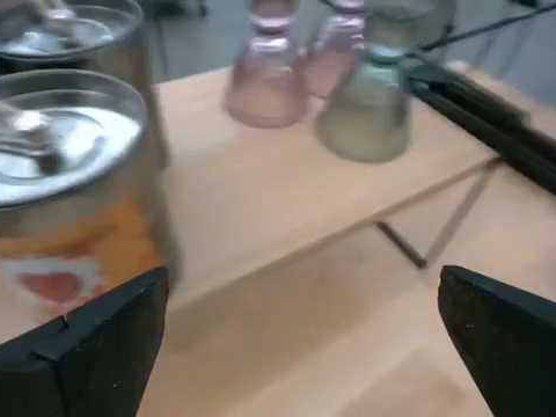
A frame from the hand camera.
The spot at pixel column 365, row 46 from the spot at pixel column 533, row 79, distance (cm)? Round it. 280 cm
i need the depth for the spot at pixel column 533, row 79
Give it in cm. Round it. 244 cm
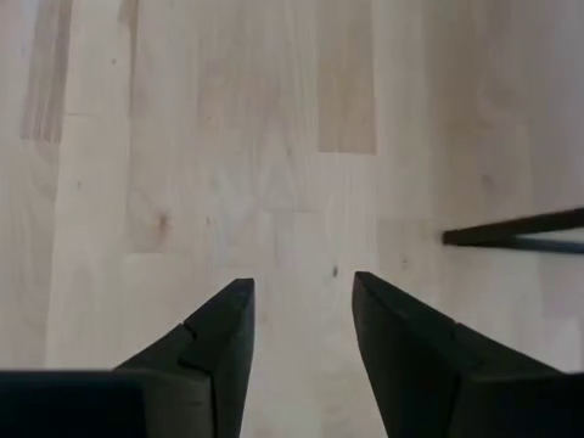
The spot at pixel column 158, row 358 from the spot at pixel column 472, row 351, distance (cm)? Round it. 5 cm
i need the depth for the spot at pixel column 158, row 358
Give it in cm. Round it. 6 cm
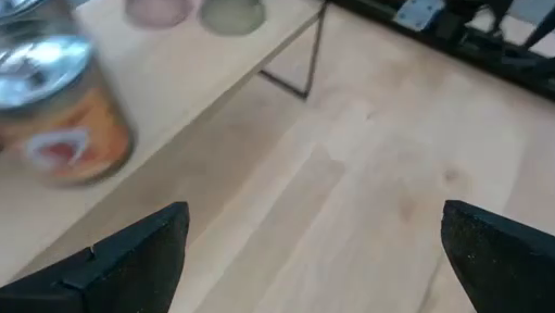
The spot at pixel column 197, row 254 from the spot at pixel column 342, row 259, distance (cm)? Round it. 16 cm
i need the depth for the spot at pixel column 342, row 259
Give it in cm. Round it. 39 cm
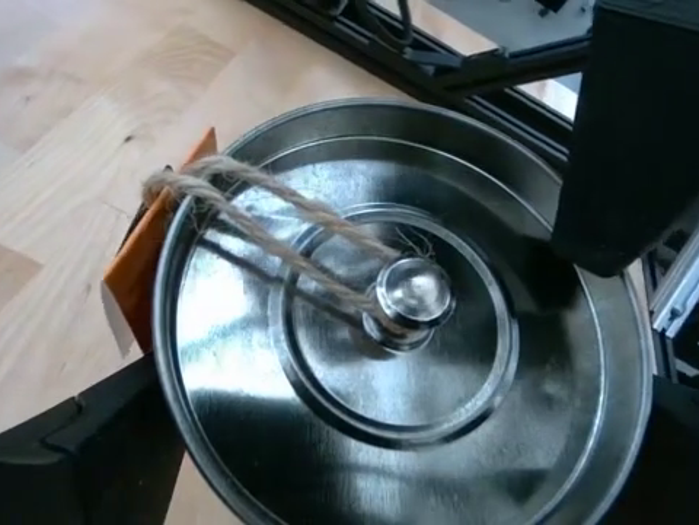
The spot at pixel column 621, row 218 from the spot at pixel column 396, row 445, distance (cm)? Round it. 5 cm
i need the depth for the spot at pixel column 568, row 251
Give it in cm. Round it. 9 cm
